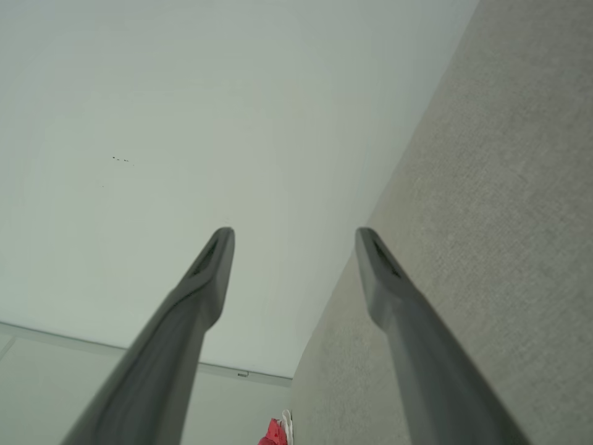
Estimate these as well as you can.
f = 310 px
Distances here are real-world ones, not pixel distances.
range pixel (264, 59) to pixel (492, 227): 18.7 in
depth separation pixel (180, 44) to pixel (293, 170): 4.8 in
farther from lens, pixel (306, 186) or pixel (492, 227): Pixel (306, 186)
depth to pixel (257, 332): 38.7 in
depth at pixel (294, 181): 26.0 in
pixel (264, 59) camera range: 20.9 in
